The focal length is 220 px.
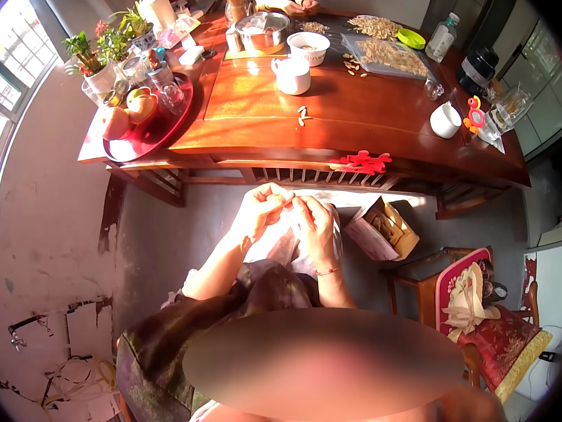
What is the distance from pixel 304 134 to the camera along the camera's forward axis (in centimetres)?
45.7

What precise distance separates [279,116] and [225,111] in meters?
0.136

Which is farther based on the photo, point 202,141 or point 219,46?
point 219,46

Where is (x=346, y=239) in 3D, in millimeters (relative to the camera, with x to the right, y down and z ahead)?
(339, 145, 1070)

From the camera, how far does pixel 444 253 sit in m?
0.971

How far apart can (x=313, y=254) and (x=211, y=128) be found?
36.4 centimetres

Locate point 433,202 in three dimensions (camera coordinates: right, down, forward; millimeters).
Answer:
(953, -50, 1103)

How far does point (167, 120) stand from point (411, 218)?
4.242 feet

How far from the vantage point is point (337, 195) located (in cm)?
117.4

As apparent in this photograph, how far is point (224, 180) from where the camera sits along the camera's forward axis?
1.169 metres

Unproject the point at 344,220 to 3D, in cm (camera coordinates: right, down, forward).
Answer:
(36.0, 5.6, 118.6)

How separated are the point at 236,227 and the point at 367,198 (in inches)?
38.45

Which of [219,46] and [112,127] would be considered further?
[219,46]

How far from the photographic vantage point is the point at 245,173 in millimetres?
1034

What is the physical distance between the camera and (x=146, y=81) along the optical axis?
50.1 centimetres

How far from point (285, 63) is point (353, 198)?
882mm

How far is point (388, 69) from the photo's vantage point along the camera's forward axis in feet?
1.639

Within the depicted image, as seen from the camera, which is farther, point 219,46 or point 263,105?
point 219,46

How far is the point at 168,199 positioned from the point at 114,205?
42.0 centimetres

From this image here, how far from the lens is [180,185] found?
1.153m

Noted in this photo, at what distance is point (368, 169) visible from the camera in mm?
548
